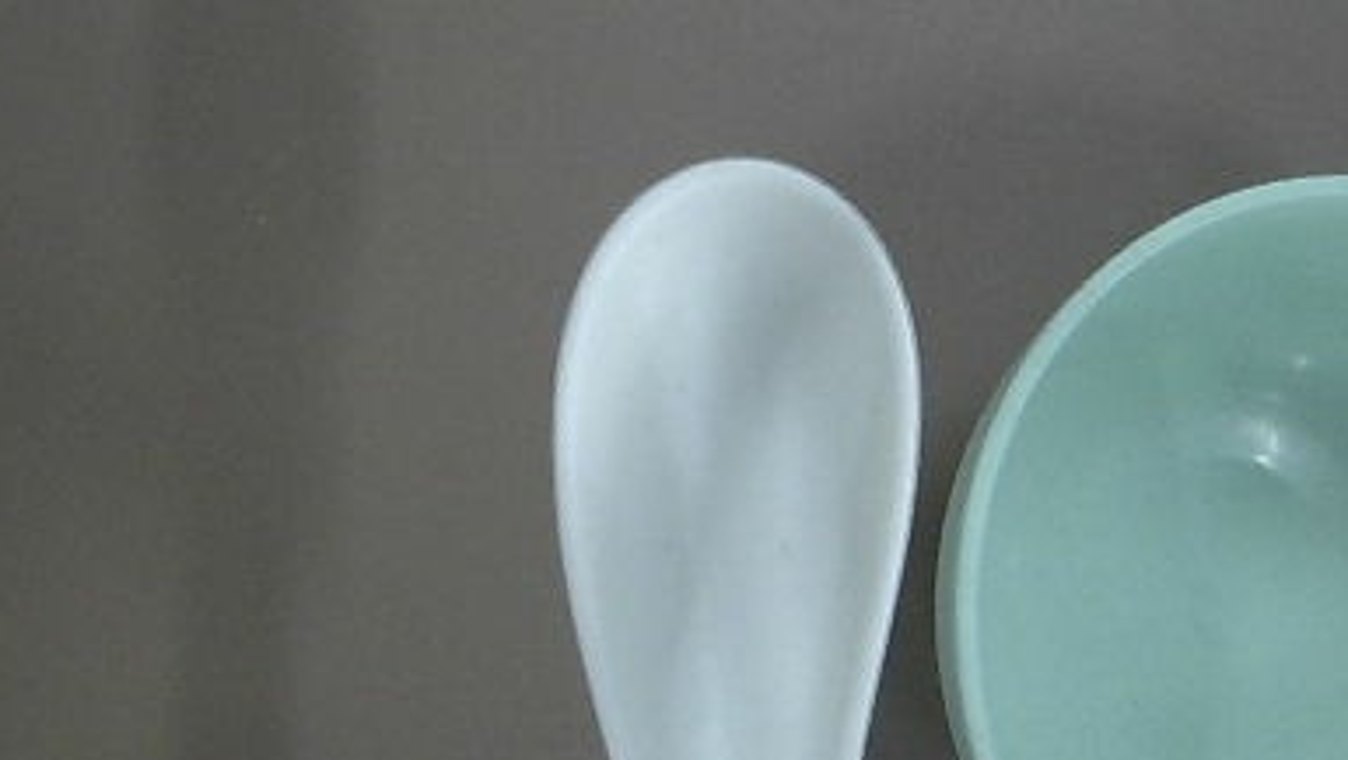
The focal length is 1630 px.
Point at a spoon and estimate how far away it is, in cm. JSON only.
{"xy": [740, 404], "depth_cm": 17.7}
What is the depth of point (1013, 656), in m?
0.272
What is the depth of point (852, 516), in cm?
17.3
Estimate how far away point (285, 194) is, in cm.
27.9
